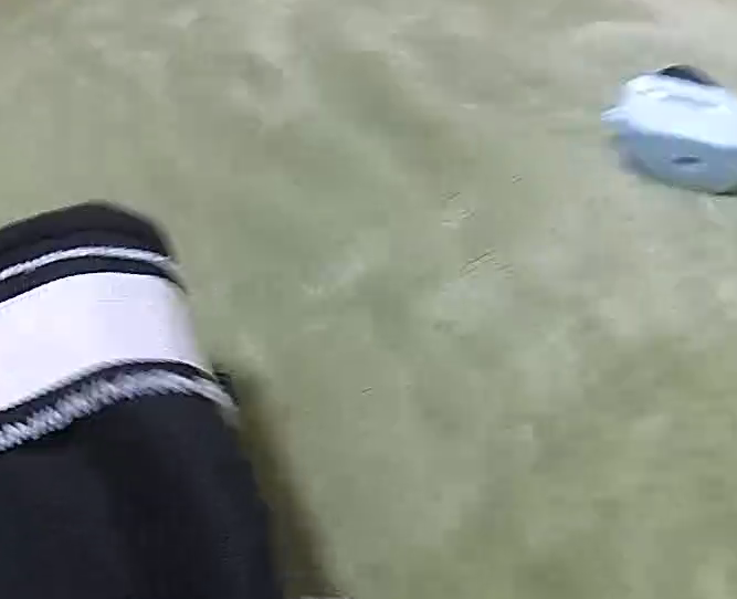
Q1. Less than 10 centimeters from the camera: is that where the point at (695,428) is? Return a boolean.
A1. False

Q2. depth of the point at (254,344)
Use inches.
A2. 8.8 inches

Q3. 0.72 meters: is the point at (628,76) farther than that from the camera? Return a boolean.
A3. False

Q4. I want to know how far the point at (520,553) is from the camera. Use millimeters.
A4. 160 millimeters

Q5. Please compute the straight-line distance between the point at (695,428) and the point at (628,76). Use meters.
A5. 0.211 meters

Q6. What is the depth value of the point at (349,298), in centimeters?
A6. 23.3 centimeters

